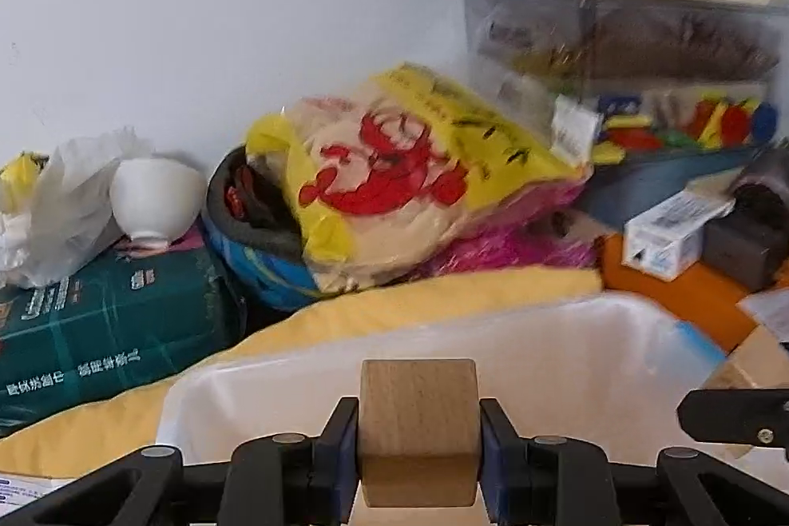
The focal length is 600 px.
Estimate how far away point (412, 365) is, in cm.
13.6
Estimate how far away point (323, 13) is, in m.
0.577
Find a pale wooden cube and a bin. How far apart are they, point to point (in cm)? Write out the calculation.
Pale wooden cube: at (419, 430), depth ≈ 12.3 cm
Bin: at (587, 342), depth ≈ 32.4 cm
Offset across the image ≈ 9.5 cm
Depth offset = 32.4 - 12.3 = 20.1 cm
Total distance = sqrt(offset across the image^2 + depth offset^2) = sqrt(9.5^2 + 20.1^2) = 22.2 cm
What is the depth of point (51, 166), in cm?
42.7
